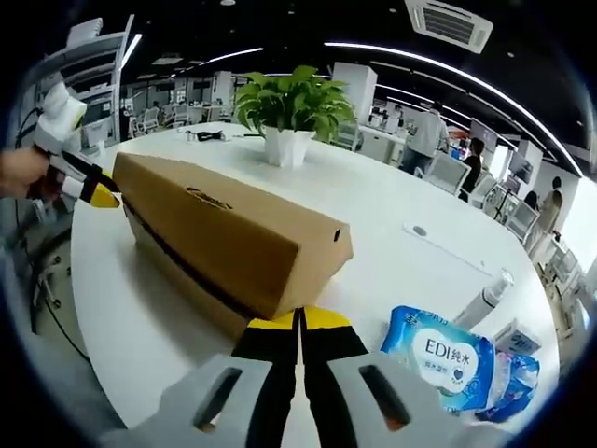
From the camera's viewpoint, is the point at 165,329 closer in than the potted plant at 291,117?
Yes.
camera to the point at 181,107 distance pls
168.7 inches.
I want the one farther from the camera, the point at 404,175 or the point at 352,290.
The point at 404,175.
How far do you reckon the potted plant at 291,117 is from the point at 352,290?
18.5 inches.
How far from the camera would you say the point at 242,164 is?
23.5 inches.
How far into the scene is the point at 353,225, counting from the camera?
15.6 inches.
Please compute the straight-line distance between the point at 457,232 and the point at 242,164.
27.8 inches.
